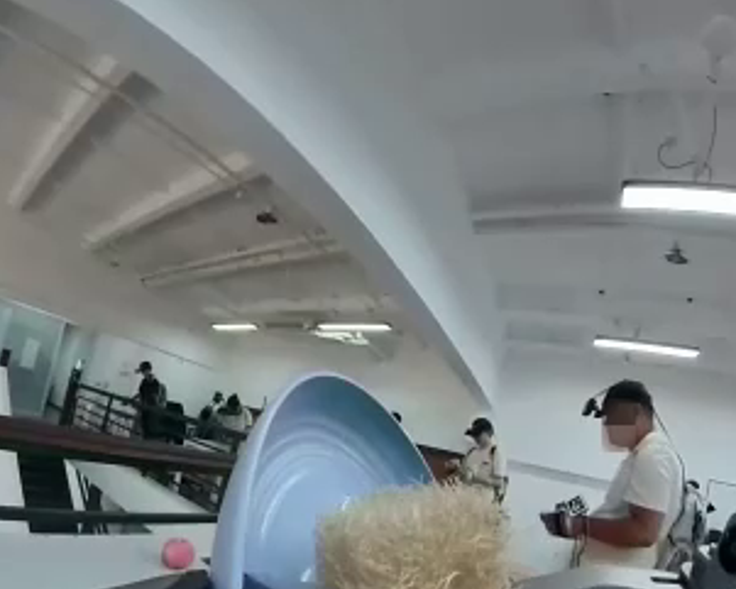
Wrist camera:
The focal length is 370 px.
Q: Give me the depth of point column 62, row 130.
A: 118.6 in
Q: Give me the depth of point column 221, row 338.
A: 259.0 in
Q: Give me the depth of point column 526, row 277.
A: 183.5 in
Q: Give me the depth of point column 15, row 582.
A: 11.2 in
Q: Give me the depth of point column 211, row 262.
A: 211.1 in
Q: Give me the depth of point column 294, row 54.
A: 59.1 in
